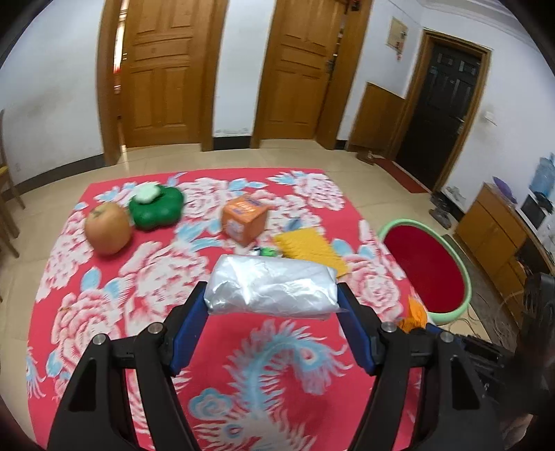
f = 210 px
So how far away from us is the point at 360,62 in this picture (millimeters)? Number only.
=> 1544
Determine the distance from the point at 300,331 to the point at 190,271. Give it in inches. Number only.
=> 5.7
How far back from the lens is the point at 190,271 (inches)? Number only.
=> 9.4
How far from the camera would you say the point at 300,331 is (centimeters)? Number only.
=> 20.6
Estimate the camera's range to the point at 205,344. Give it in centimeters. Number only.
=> 17.9
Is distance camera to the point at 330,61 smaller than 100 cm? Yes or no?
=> no
